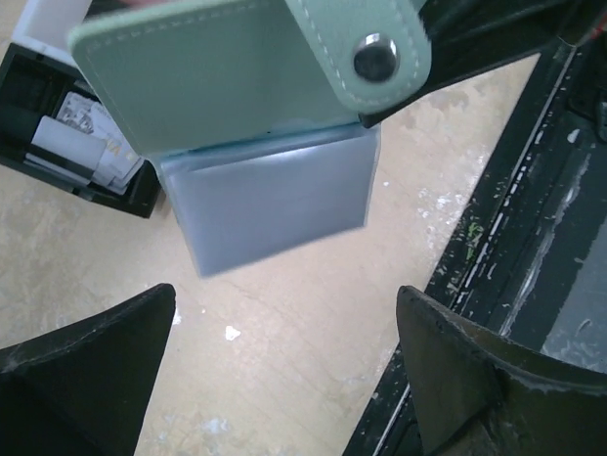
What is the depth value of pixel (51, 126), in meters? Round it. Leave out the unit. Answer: 0.44
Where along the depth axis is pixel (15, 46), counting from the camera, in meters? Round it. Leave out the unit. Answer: 0.39
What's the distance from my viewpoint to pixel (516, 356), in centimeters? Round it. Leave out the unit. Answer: 8
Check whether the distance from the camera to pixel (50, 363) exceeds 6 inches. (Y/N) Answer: N
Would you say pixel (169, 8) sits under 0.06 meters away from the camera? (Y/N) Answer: N
